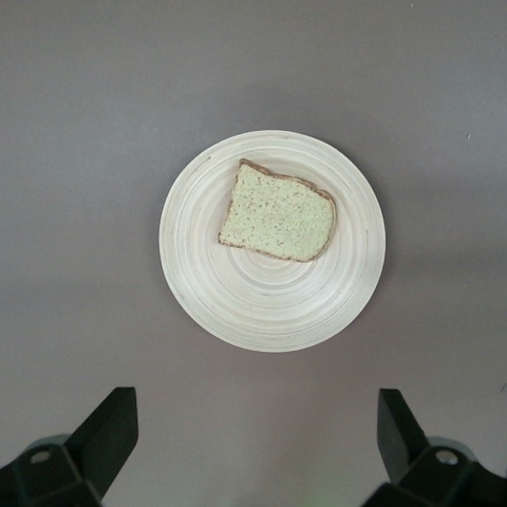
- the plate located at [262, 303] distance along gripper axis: 41.9 cm.
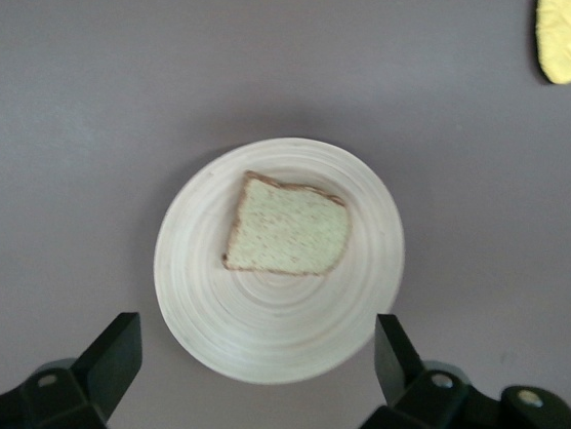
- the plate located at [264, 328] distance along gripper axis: 32.4 cm.
